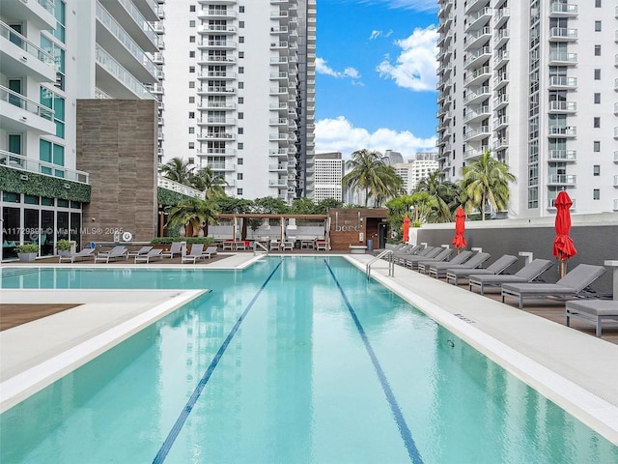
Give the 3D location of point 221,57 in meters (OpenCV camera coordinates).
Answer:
(-12.08, -24.10, 66.50)

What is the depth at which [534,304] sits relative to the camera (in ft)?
33.4

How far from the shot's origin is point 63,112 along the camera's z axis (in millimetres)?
26844

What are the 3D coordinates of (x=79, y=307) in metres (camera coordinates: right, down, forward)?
(-4.56, 1.51, 9.55)

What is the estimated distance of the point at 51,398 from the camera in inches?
192

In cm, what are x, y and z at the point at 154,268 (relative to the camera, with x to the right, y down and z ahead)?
(-644, 150, 1998)

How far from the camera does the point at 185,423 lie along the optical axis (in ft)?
14.5

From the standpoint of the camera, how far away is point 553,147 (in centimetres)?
4528

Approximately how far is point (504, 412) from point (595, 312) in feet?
10.9

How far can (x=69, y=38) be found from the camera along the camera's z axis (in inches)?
1079

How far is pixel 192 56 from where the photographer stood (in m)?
71.6

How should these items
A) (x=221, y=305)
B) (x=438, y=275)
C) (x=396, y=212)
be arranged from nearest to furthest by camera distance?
(x=221, y=305) → (x=438, y=275) → (x=396, y=212)

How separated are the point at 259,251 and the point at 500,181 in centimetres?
2251

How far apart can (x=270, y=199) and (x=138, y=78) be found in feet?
72.9

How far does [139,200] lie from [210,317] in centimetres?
2027

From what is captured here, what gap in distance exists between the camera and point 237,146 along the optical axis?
66125 millimetres

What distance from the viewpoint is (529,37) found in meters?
47.5

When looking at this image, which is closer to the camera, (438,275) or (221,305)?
(221,305)

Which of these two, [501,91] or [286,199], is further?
[286,199]

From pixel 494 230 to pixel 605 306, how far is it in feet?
31.1

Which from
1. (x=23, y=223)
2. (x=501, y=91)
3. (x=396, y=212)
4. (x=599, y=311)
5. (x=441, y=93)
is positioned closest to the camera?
(x=599, y=311)

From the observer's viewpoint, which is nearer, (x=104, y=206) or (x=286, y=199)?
(x=104, y=206)

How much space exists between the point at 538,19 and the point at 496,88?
7579mm
